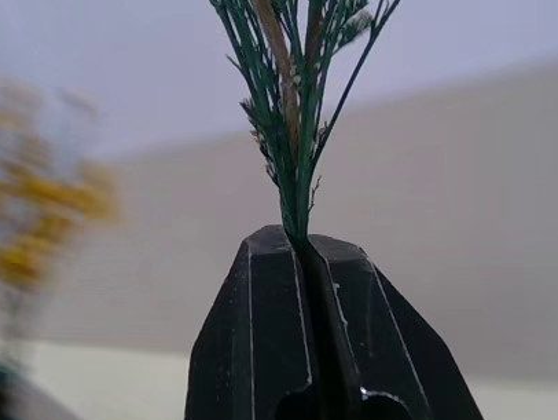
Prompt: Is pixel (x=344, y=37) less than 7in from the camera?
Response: yes

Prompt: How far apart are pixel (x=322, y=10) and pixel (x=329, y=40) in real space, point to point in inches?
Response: Best guess: 0.2in.

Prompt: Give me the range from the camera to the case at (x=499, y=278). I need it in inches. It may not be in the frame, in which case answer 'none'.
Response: none

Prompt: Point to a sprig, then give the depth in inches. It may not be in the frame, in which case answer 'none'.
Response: (x=294, y=114), 3.9in

